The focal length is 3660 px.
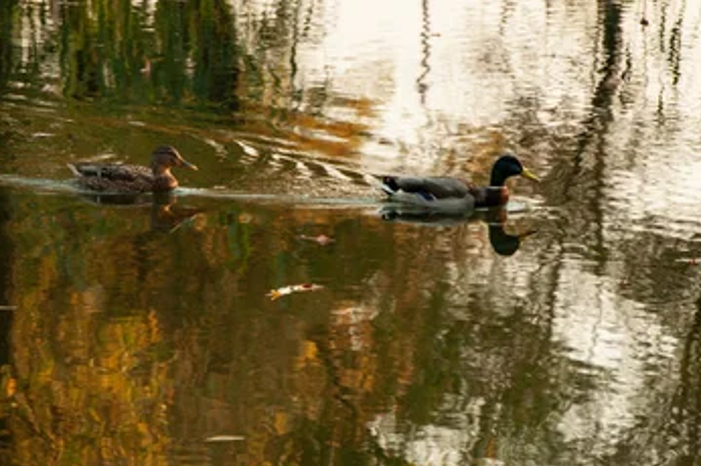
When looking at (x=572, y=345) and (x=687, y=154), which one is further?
(x=687, y=154)

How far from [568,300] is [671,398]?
286 cm

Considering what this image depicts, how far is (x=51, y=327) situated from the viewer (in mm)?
17833

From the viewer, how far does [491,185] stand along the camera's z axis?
24.4 metres

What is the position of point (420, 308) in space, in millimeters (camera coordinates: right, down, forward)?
(367, 398, 19170)

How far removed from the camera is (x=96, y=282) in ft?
63.5

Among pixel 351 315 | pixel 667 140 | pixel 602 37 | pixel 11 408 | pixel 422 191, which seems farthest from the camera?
pixel 602 37

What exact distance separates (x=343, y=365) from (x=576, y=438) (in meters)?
1.79

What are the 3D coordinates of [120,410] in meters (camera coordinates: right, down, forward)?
(-0.99, 0.76, 15.76)

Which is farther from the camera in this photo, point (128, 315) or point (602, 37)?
point (602, 37)

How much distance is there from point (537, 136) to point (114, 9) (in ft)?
26.7

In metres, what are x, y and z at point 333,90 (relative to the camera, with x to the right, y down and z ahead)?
(-0.14, -1.15, 29.40)

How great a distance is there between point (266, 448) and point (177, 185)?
899 centimetres

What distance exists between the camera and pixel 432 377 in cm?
1709

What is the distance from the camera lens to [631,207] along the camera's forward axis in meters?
23.6

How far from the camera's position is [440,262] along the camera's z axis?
2135 cm

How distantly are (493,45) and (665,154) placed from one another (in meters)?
7.50

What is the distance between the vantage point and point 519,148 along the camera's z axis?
88.5ft

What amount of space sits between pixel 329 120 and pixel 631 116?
281cm

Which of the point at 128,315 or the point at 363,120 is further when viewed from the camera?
the point at 363,120

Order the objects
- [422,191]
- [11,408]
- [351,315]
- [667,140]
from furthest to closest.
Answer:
[667,140] > [422,191] > [351,315] > [11,408]

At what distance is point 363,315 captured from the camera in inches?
739

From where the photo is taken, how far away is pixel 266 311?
1865 cm
